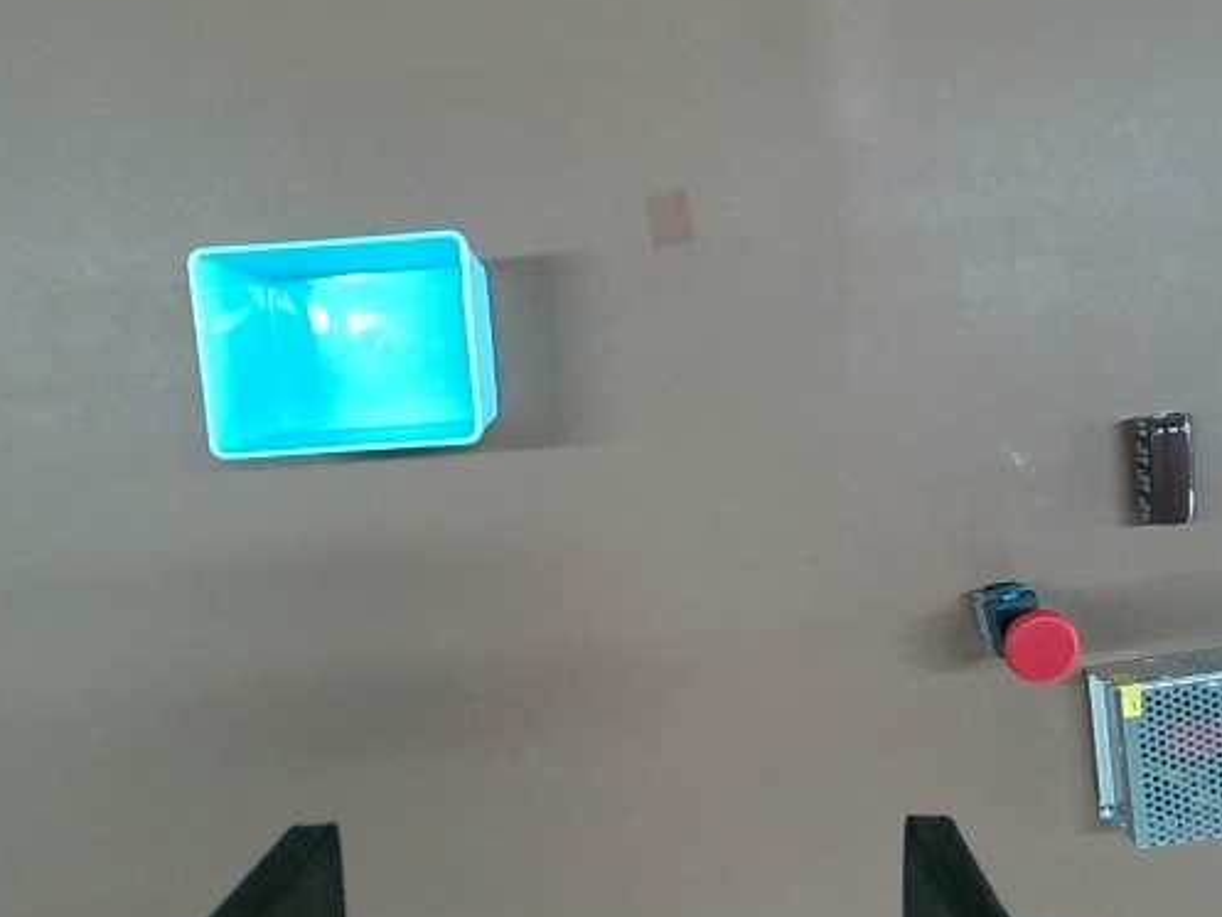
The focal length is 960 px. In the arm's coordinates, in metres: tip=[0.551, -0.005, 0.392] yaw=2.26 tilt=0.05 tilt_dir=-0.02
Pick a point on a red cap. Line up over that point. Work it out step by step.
Red cap: pixel (1038, 642)
Where the gripper would land: (693, 503)
Offset right in the picture ≈ 0.179 m
Offset up in the picture ≈ -0.064 m
Picture right, in the arm's axes = (cos(yaw), sin(yaw)) = (cos(2.26), sin(2.26)) = (-0.636, 0.772)
Picture up, in the arm's axes = (-sin(yaw), cos(yaw)) = (-0.772, -0.636)
Move = offset right × picture right + offset up × picture up = 0.179 × (-0.636, 0.772) + (-0.064) × (-0.772, -0.636) = (-0.064, 0.179) m
Target = tip + move = (0.551, -0.005) + (-0.064, 0.179) = (0.487, 0.174) m
Length of the move = √((-0.064)² + 0.179²) = 0.190 m
Lined up before moving (within 0.02 m)? 0.190 ≥ 0.02, so no
